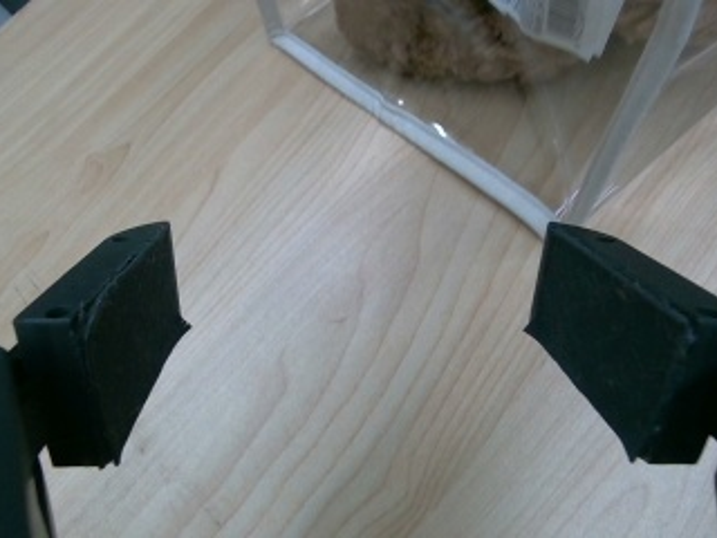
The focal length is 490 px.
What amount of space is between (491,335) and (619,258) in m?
0.113

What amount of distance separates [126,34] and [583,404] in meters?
0.337

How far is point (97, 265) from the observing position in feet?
0.265

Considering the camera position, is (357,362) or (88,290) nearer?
(88,290)

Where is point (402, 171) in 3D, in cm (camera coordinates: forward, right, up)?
(23.4, 2.0, 4.7)

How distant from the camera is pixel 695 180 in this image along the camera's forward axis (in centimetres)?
21.1

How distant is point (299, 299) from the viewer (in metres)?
0.215

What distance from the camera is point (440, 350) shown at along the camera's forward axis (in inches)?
7.78

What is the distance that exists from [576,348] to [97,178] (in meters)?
0.261

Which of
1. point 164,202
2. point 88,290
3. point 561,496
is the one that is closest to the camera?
point 88,290

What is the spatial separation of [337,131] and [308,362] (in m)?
0.120

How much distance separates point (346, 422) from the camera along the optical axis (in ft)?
0.629

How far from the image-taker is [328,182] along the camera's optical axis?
0.238 meters

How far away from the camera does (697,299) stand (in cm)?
7.5

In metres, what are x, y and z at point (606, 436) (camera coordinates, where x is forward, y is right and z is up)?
(0.178, 0.088, -0.060)

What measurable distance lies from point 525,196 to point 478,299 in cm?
5.0

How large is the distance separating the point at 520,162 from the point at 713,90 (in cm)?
8.1

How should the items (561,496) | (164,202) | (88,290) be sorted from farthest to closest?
(164,202), (561,496), (88,290)

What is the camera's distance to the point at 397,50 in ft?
0.779

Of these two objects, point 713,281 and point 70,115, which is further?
point 70,115

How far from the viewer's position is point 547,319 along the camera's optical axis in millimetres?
103

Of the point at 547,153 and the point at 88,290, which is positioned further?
the point at 547,153

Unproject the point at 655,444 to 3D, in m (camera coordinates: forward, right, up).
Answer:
(0.079, 0.046, -0.028)
